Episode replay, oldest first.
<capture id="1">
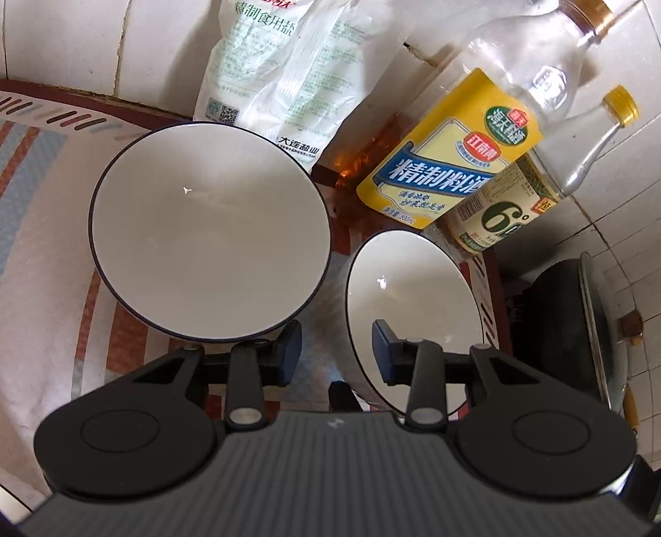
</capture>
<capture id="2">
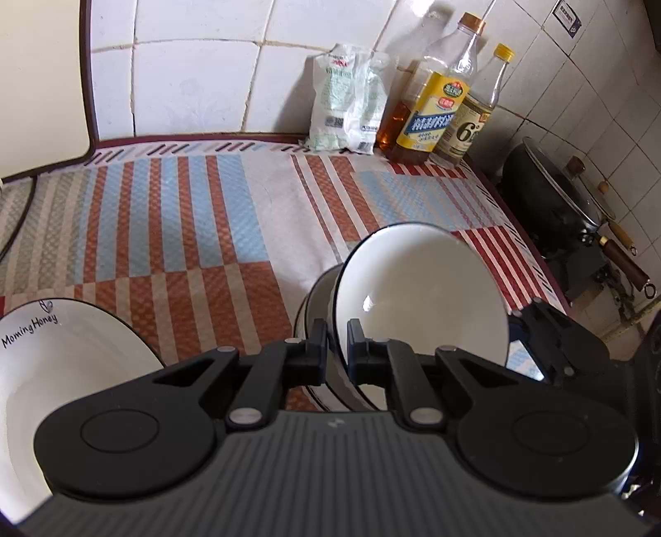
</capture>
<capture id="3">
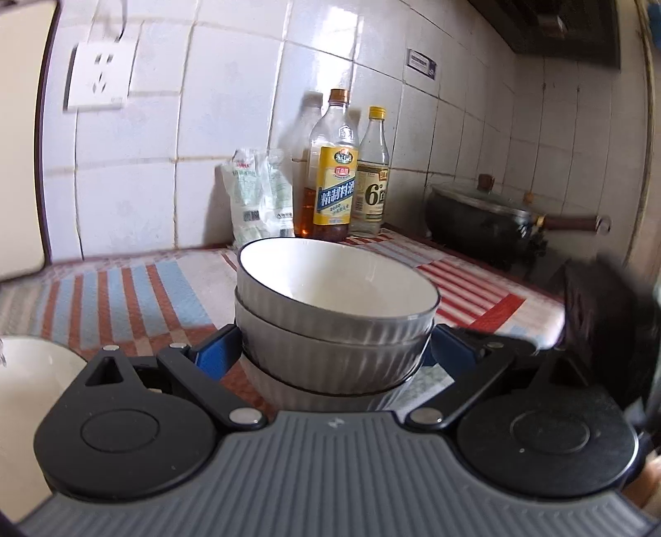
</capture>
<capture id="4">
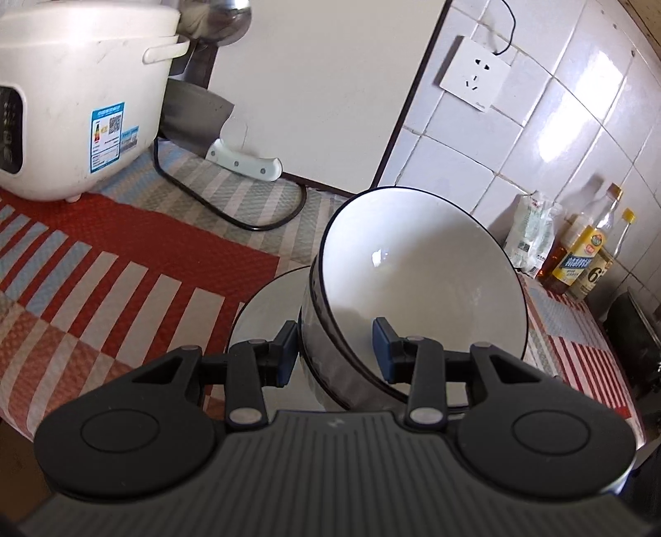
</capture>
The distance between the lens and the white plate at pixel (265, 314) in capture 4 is 187 millimeters.
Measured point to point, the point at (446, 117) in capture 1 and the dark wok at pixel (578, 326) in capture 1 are 280 millimeters apart.
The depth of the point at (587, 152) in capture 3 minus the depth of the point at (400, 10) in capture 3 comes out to 307 millimeters.
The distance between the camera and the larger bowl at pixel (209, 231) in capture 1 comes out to 159 millimeters.
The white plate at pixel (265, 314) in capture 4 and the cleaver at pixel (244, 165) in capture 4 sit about 251 millimeters from each other.
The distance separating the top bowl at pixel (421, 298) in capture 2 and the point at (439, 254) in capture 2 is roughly 31 millimeters.
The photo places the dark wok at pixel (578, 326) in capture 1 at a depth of 256 millimeters.
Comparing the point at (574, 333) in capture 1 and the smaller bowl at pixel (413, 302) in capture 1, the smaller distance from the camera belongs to the smaller bowl at pixel (413, 302) in capture 1.
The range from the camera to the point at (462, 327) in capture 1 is 185 millimeters.
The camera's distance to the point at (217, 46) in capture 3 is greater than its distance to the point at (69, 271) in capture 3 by 55 millimeters.
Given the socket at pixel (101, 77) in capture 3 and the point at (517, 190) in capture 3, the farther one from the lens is the point at (517, 190) in capture 3.
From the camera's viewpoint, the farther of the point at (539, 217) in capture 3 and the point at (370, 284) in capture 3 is the point at (539, 217) in capture 3.
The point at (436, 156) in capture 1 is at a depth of 178 millimeters.
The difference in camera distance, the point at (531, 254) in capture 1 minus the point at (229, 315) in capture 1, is 296 millimeters.
